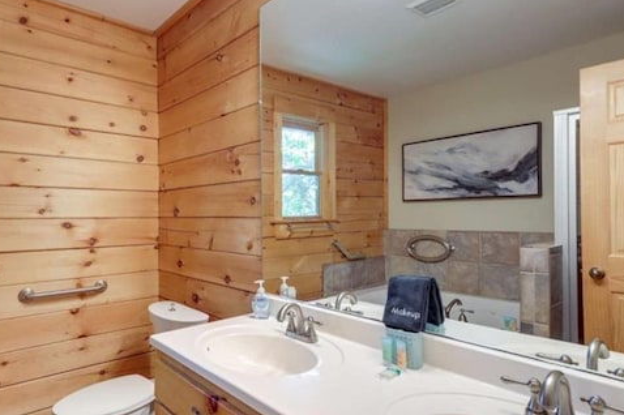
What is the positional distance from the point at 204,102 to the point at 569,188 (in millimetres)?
1718

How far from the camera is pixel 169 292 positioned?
7.83 feet

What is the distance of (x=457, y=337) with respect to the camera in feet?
3.70

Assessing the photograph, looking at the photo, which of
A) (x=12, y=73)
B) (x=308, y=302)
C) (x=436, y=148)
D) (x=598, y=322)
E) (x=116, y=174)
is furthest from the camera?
(x=116, y=174)

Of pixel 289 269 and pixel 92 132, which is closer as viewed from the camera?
pixel 289 269

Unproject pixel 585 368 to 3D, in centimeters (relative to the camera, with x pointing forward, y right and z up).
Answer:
(93, 61, -37)

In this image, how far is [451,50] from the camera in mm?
1238

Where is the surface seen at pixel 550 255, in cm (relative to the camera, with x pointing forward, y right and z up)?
(102, 58, -12)

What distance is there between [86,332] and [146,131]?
1297 mm

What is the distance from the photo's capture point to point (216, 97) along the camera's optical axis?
79.7 inches

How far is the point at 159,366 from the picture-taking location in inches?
53.6

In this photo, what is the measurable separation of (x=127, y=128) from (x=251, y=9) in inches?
44.1

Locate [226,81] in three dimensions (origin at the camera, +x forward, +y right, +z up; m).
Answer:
(1.96, -0.43, 0.63)

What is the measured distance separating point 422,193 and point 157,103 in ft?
6.40

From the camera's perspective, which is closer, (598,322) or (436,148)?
(598,322)

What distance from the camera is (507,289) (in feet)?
3.61

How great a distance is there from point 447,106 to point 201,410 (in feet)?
3.88

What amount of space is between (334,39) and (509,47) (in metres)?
0.65

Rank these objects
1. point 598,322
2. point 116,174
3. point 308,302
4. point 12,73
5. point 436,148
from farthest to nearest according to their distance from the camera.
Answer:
1. point 116,174
2. point 12,73
3. point 308,302
4. point 436,148
5. point 598,322

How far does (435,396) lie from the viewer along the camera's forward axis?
95 centimetres

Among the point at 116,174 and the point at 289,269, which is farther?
the point at 116,174

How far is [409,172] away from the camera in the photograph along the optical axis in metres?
1.34

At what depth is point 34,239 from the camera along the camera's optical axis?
2005 mm
